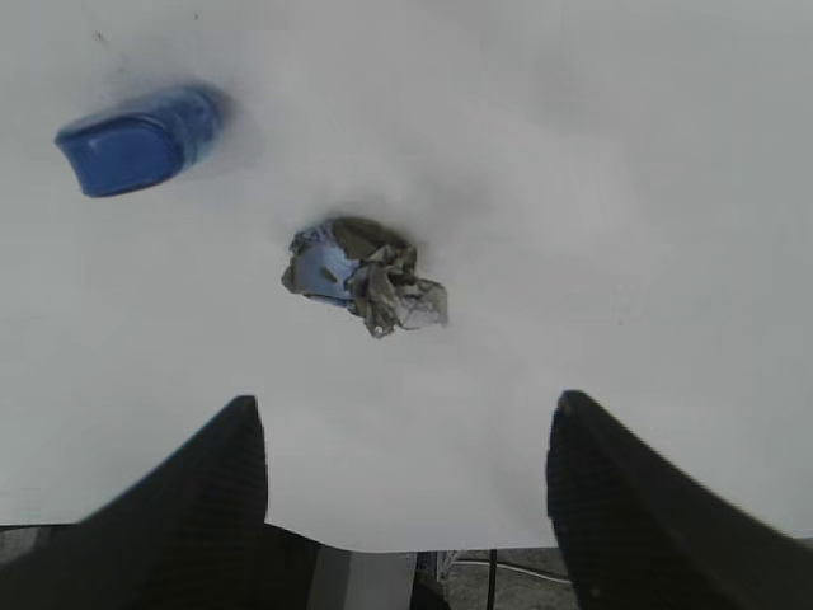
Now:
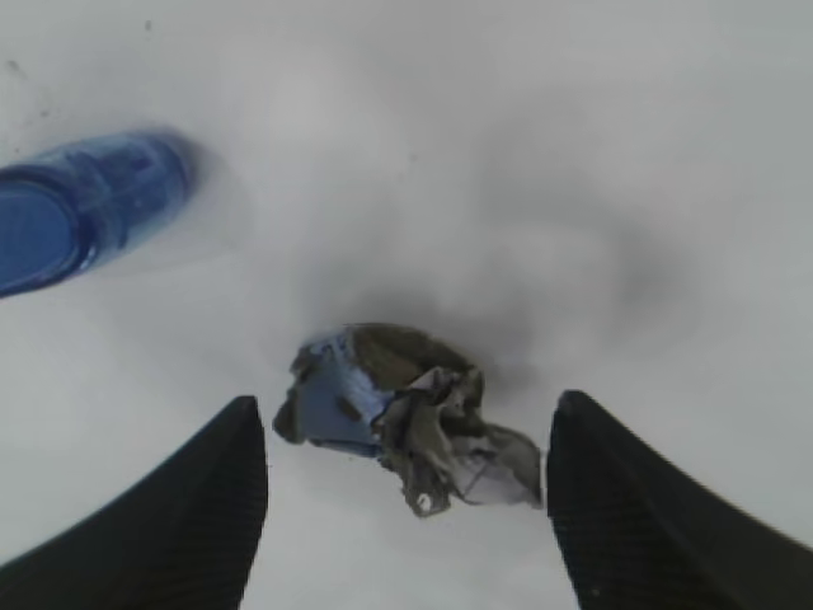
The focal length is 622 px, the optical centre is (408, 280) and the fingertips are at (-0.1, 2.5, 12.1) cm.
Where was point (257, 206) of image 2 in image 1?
[266, 138]
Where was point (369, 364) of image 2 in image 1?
[343, 241]
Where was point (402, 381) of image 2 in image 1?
[365, 254]
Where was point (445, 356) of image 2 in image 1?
[391, 238]
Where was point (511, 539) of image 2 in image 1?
[433, 352]
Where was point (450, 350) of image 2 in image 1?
[395, 234]
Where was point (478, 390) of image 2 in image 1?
[412, 259]
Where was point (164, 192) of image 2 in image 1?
[212, 129]
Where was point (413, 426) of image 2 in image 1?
[371, 284]
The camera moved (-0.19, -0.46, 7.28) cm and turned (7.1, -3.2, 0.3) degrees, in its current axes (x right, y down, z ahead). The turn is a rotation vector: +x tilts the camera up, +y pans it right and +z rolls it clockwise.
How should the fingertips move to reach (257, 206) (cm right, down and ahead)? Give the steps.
In image 1: (266, 138)
Lens distortion: small
Corrected for the turn = (266, 138) rotated by (-7.1, 3.2, -0.3) degrees = (304, 219)
Parallax in x = 304 − 257 = 47 px
Pixels from centre = 304 − 408 = -104 px
Depth = (focal length × move right − pixels from centre × move ahead) ÷ parallax = (622 × (-0.19) − (-104) × 7.28) ÷ 47 = (-118.18 − (-757.12)) ÷ 47 = 638.94 ÷ 47 = 13.6 cm
Right of the camera = (x − centre x) × depth ÷ focal length = (257 − 408) × 13.6 ÷ 622 = -3.3 cm
Down from the camera = (y − centre y) × depth ÷ focal length = (206 − 280) × 13.6 ÷ 622 = -1.6 cm
Offset = (right, down, depth) − fingertips = (-3.3, -1.6, 13.6) − (-0.1, 2.5, 12.1) = (-3.2, -4.1, 1.5) cm
Is that point where the fingertips would close? no
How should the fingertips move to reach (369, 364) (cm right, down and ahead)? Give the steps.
In image 1: (343, 241)
Lens distortion: small
Corrected for the turn = (343, 241) rotated by (-7.1, 3.2, -0.3) degrees = (378, 318)
Parallax in y = 318 − 364 = -46 px
Pixels from centre = 318 − 280 = 38 px
Depth = (focal length × move down − pixels from centre × move ahead) ÷ parallax = (622 × (-0.46) − 38 × 7.28) ÷ (-46) = (-286.12 − 276.64) ÷ (-46) = -562.76 ÷ (-46) = 12.2 cm
Right of the camera = (x − centre x) × depth ÷ focal length = (369 − 408) × 12.2 ÷ 622 = -0.8 cm
Down from the camera = (y − centre y) × depth ÷ focal length = (364 − 280) × 12.2 ÷ 622 = 1.6 cm
Offset = (right, down, depth) − fingertips = (-0.8, 1.6, 12.2) − (-0.1, 2.5, 12.1) = (-0.7, -0.9, 0.1) cm
Is that point where the fingertips would close? yes
